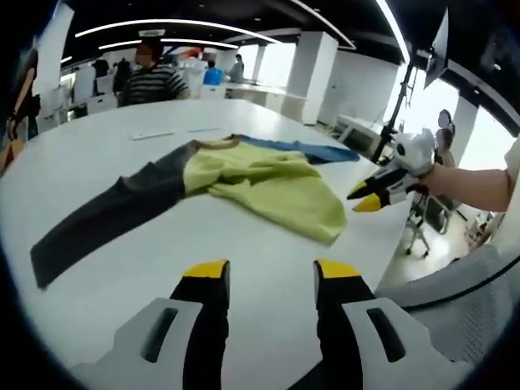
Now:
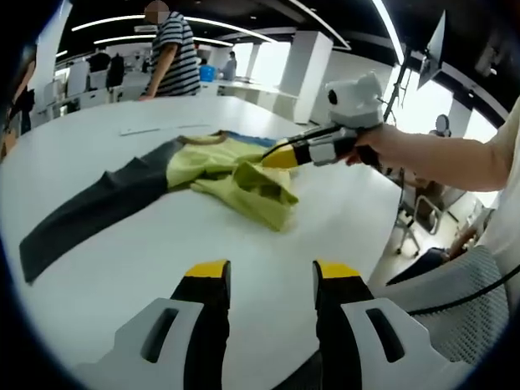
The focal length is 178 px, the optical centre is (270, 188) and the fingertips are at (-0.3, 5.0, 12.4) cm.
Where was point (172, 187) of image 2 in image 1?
[190, 192]
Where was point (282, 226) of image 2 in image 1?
[300, 228]
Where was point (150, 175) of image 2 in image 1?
[166, 180]
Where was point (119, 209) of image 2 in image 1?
[136, 214]
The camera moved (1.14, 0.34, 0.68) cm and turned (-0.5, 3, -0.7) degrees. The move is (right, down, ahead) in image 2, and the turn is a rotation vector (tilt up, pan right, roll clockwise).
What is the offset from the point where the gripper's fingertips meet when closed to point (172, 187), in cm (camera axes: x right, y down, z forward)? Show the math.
In image 1: (190, 192)
Lens distortion: too large to triangulate
Depth ≈ 24.5 cm
Right of the camera ≈ -15.0 cm
Down from the camera ≈ -0.1 cm
Offset = (right, down, depth) − fingertips = (-15.0, -0.1, 24.5) − (-0.3, 5.0, 12.4) = (-14.7, -5.1, 12.1) cm
Between the fingers? no
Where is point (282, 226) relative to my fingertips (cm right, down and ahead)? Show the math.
In image 1: (300, 228)
Lens distortion: small
Corrected for the turn = (300, 228) rotated by (0.5, -3, 0.7) degrees = (290, 226)
Disparity in x = 290 − 282 = 8 px, too small to triangulate
Depth ≈ 23.2 cm
Right of the camera = (x − centre x) × depth ÷ focal length = (282 − 270) × 23.2 ÷ 178 = 1.6 cm
Down from the camera = (y − centre y) × depth ÷ focal length = (226 − 188) × 23.2 ÷ 178 = 5.0 cm
Offset = (right, down, depth) − fingertips = (1.6, 5.0, 23.2) − (-0.3, 5.0, 12.4) = (1.9, 0.0, 10.8) cm
Between the fingers? no
